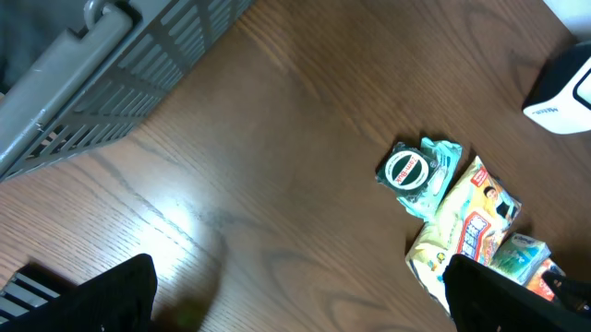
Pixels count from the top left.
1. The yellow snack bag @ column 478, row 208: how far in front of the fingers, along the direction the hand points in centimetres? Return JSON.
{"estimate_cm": 29.4}
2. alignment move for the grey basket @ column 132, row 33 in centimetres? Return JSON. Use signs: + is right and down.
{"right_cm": -7.3, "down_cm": -6.7}
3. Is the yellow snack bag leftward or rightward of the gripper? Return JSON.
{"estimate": "right"}
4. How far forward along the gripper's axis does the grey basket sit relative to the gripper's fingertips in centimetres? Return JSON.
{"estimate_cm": 7.4}
